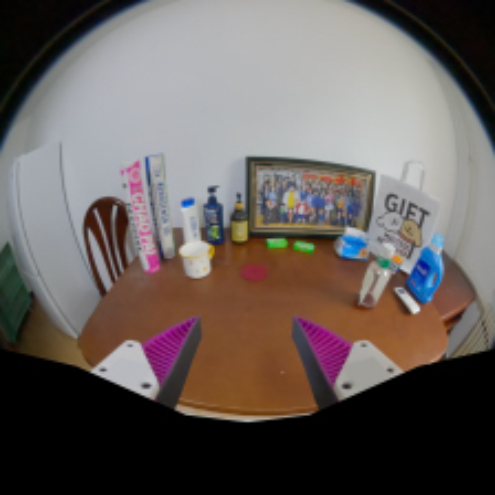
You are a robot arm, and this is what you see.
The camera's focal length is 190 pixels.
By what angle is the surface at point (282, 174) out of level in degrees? About 79°
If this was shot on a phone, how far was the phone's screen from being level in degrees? About 59°
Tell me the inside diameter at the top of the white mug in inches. About 3.4 inches
